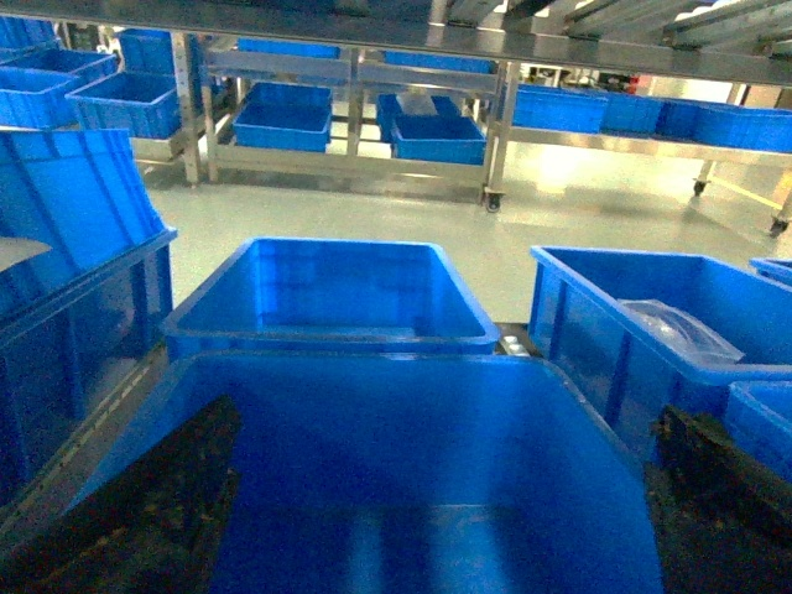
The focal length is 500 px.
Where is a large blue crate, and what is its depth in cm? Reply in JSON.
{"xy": [285, 293], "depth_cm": 87.4}
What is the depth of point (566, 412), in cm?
39.6
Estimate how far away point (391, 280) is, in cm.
88.3
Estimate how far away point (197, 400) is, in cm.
41.6
